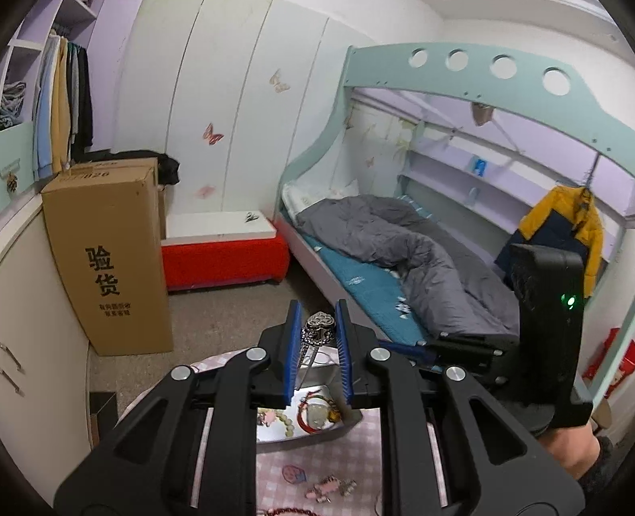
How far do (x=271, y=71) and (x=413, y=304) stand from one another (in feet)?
4.83

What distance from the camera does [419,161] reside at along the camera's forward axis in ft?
6.40

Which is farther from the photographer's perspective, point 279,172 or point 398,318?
point 279,172

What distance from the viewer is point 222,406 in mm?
54

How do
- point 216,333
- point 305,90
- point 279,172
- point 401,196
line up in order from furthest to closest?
point 401,196 → point 279,172 → point 305,90 → point 216,333

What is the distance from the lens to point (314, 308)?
1.54m

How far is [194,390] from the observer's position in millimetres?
62

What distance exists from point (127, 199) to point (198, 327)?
32.10 inches

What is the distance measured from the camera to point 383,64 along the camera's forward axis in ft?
3.40

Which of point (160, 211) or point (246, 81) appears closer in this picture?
point (160, 211)

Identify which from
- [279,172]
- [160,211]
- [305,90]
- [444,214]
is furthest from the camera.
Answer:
[444,214]

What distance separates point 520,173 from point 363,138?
1.23 m

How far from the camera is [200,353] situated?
1.06 metres

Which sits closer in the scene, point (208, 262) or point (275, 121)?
point (208, 262)

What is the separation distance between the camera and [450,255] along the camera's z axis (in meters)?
1.26

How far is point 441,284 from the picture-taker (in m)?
0.91

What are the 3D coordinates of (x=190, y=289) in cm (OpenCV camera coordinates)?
(-74.2, 19.0, 131.2)

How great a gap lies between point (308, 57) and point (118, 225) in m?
1.40

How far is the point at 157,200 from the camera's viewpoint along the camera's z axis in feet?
2.85

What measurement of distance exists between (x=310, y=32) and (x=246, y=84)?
54.5 cm

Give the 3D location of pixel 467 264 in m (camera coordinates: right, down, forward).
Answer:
(0.831, 0.042, 1.199)

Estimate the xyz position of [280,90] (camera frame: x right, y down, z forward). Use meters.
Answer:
(-0.225, -1.004, 1.232)

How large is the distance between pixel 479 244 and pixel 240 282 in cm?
171.1
